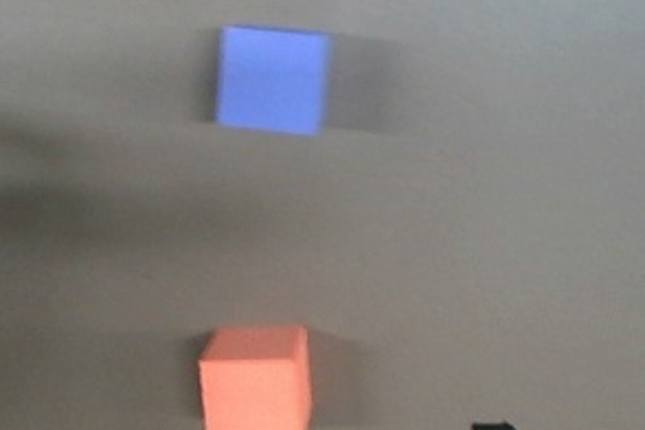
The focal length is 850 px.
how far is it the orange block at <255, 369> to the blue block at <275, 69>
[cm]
19.2
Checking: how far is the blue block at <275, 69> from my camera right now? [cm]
50.9
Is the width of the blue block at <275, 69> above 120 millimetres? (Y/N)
N
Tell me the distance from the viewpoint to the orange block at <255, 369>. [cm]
54.1
